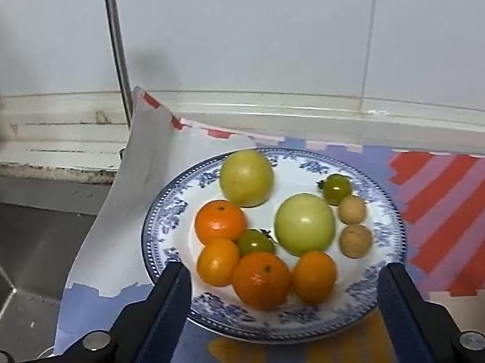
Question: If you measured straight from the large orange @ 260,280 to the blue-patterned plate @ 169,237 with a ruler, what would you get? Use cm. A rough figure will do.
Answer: 10

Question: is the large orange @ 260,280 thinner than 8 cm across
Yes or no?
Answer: Yes.

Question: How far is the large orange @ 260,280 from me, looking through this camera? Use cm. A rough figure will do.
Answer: 24

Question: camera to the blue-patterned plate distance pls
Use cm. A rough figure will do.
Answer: 29

